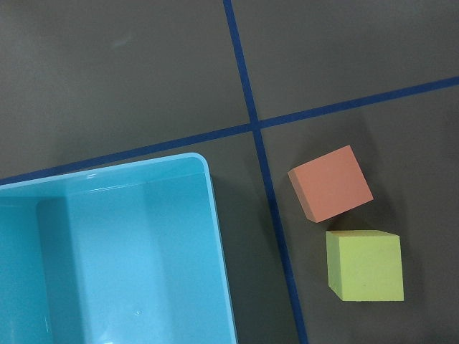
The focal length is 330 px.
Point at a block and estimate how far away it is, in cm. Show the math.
Location: (363, 258)
Endpoints: (328, 265), (401, 265)
Size in pixels = 401 - 328 = 73 px
Physical size ~ 7.6 cm
Depth = focal length * physical size / size in pixels = 330 * 7.6 / 73 = 34.4 cm
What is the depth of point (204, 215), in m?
0.407
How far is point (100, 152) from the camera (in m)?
0.421
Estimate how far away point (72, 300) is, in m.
0.409
